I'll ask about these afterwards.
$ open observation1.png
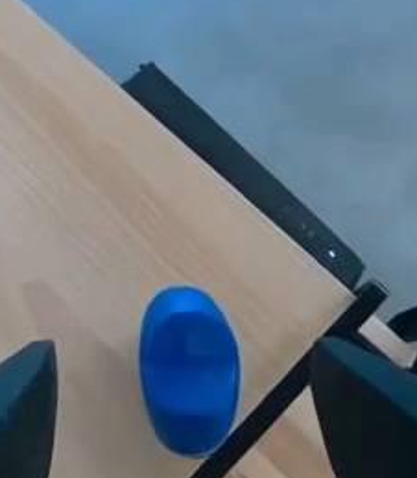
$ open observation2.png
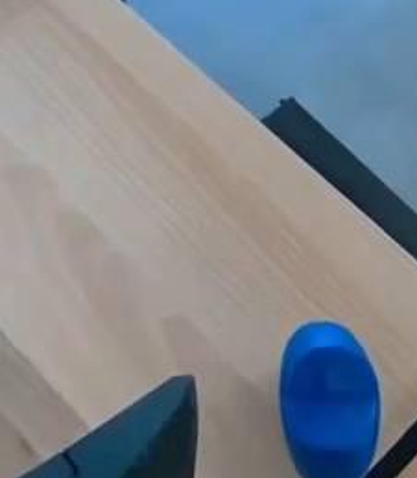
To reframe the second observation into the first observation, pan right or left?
right
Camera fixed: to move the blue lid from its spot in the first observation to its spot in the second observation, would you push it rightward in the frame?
yes
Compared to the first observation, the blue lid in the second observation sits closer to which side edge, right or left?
right
